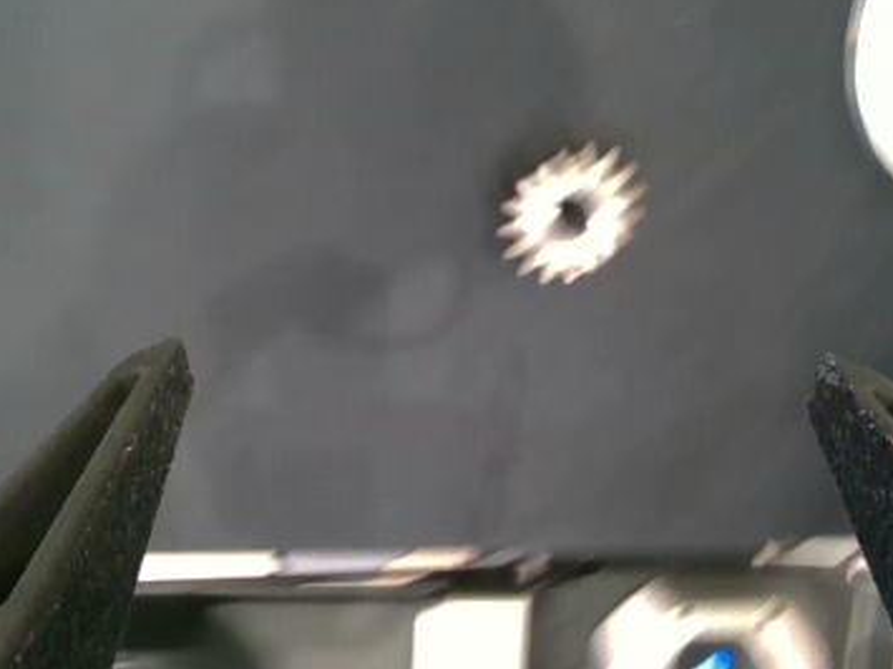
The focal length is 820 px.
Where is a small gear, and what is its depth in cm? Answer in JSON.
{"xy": [574, 212], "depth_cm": 26.4}
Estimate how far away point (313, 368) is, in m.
0.307
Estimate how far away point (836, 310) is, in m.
0.316
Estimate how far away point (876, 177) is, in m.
0.285
